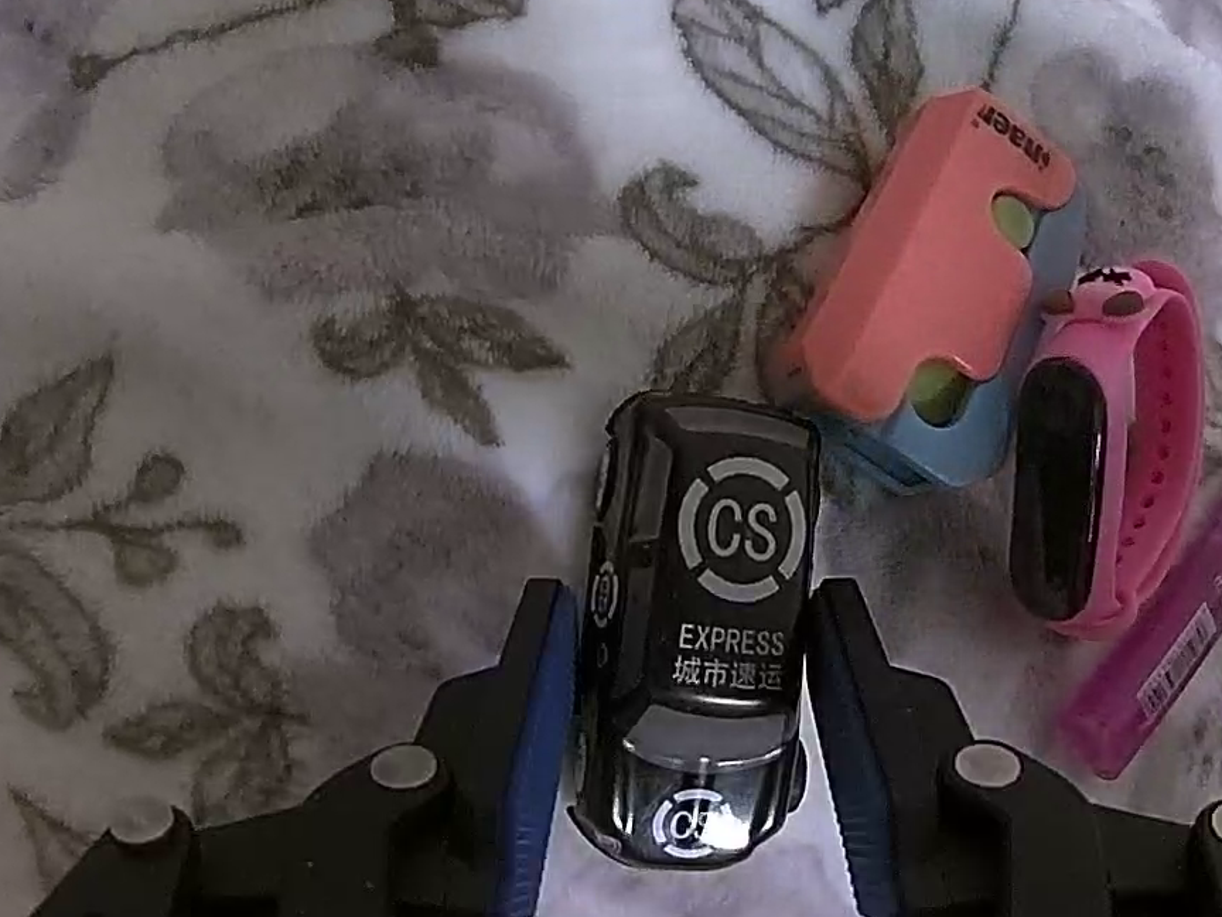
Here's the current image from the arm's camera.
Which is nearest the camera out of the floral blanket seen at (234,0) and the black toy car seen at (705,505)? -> black toy car
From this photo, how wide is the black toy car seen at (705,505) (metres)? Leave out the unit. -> 0.029
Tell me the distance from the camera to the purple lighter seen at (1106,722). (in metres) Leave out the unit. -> 0.139
